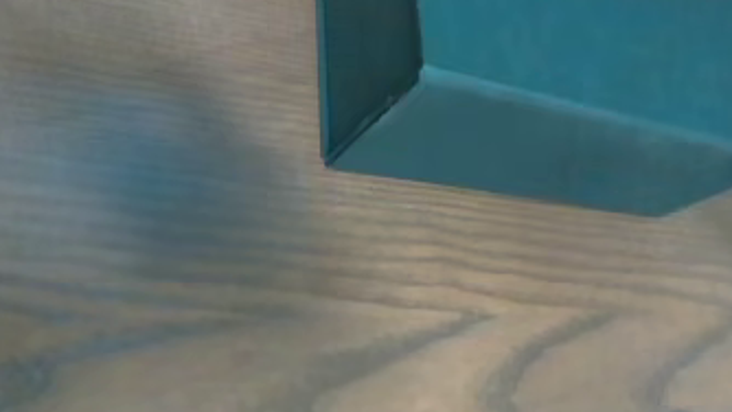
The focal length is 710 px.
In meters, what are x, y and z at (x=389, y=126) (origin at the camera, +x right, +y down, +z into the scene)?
(0.008, -0.030, 0.272)

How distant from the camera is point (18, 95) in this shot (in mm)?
258

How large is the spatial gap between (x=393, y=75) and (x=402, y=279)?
0.092 metres

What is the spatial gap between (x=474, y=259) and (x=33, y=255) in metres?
0.187

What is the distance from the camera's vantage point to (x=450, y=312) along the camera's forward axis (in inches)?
12.32

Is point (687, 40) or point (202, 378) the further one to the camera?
point (687, 40)

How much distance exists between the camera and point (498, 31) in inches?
10.33

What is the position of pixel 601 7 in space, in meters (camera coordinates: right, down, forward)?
(0.094, -0.079, 0.295)

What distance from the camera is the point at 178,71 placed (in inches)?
11.46

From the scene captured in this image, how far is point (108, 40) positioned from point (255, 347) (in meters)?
0.133

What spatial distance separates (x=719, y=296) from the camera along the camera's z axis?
0.402 meters

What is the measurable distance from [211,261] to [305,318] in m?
0.043

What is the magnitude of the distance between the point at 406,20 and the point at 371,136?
0.047 m

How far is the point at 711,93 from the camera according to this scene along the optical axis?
0.312 m

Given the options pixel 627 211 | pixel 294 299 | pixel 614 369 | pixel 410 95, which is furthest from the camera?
pixel 627 211

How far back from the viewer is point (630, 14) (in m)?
0.303

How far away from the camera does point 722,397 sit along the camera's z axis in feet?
1.232

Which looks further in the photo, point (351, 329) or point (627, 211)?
point (627, 211)

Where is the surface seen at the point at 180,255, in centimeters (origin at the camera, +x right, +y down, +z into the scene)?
(-7.0, 1.9, 26.5)

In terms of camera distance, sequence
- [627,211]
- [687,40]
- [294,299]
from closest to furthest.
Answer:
[294,299]
[687,40]
[627,211]

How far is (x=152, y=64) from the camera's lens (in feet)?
0.941

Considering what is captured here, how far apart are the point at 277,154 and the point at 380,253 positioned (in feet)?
0.198
